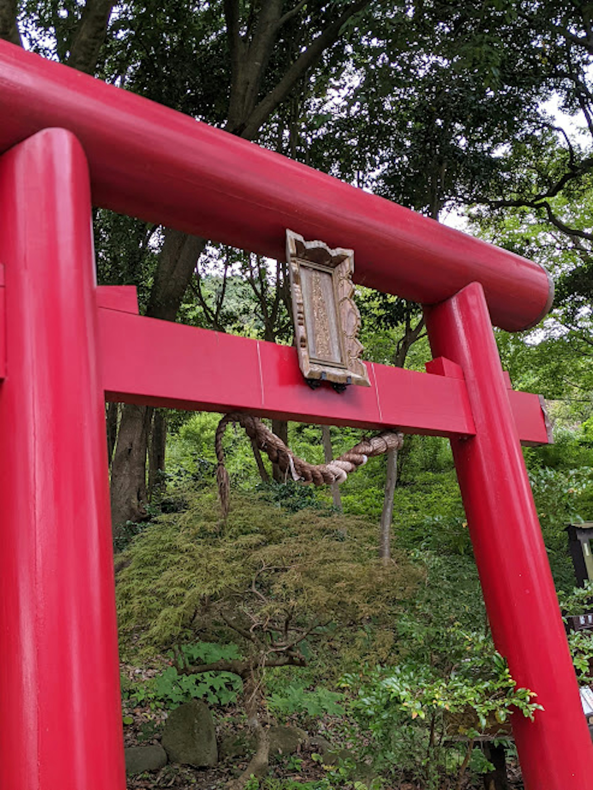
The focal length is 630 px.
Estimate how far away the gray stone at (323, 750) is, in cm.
520.7
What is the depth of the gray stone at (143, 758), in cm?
477.3
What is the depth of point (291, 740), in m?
5.156
